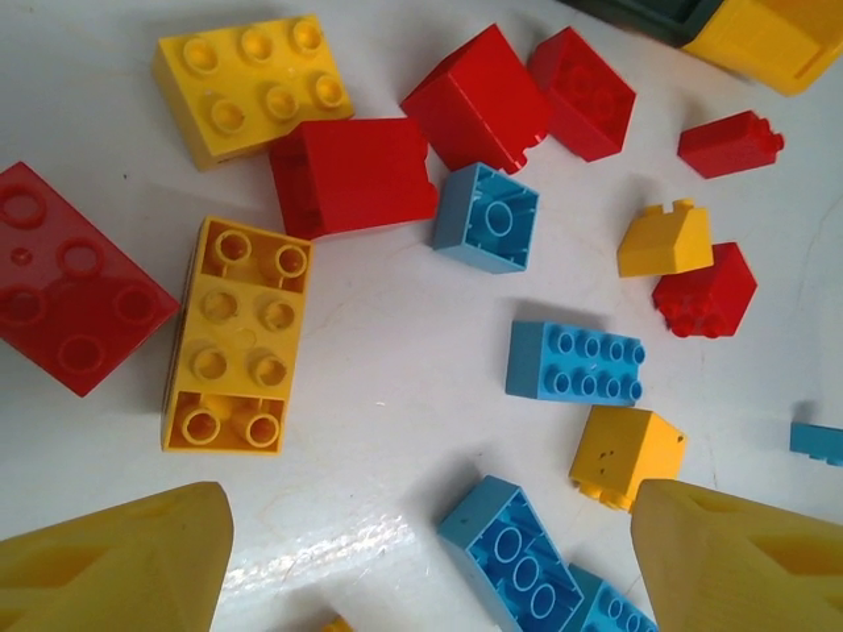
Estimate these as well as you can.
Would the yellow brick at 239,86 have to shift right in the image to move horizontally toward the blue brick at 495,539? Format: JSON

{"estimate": "yes"}

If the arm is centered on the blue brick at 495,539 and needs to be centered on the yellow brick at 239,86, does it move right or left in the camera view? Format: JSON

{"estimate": "left"}

